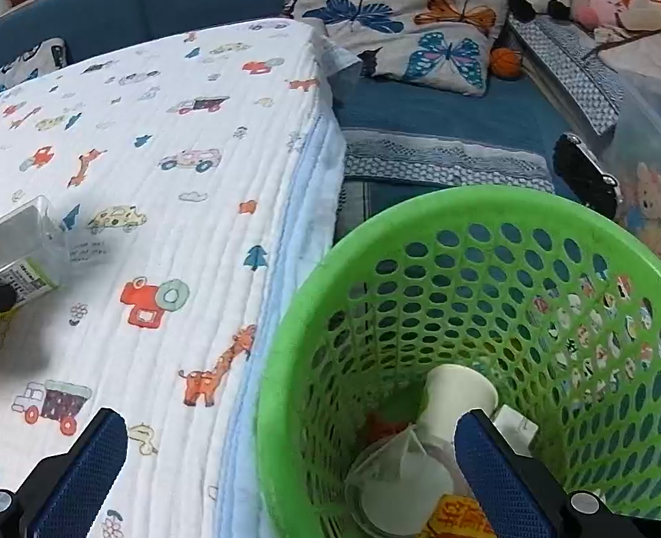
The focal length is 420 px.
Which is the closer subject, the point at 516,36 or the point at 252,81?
the point at 252,81

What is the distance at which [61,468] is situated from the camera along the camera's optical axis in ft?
0.237

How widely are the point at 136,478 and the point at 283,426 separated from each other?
2.97 inches

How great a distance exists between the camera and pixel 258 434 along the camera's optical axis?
0.171 m

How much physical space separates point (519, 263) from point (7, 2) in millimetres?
2036

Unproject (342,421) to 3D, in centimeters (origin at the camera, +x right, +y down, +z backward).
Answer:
(1.0, 11.5, -30.4)

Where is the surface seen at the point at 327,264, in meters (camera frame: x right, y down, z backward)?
(-0.002, -0.002, -0.220)

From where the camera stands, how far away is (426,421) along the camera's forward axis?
0.339 meters

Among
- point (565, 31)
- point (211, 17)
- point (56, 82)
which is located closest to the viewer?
point (56, 82)

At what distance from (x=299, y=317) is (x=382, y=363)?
0.159 meters

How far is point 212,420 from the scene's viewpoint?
0.589 ft

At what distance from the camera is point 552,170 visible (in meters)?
0.729

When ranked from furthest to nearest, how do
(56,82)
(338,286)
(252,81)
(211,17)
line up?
(211,17) → (56,82) → (252,81) → (338,286)

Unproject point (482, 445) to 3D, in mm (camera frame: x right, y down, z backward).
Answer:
(41, 45, -98)

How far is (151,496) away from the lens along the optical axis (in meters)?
0.157

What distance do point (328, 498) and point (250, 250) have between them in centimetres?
15.0

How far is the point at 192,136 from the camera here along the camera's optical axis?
32.6cm

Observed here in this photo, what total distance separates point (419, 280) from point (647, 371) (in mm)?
180

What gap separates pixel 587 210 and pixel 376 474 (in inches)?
9.08

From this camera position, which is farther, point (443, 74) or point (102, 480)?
point (443, 74)

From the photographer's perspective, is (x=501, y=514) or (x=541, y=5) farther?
(x=541, y=5)

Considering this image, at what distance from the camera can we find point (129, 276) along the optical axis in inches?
9.28

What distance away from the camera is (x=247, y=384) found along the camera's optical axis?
0.190m
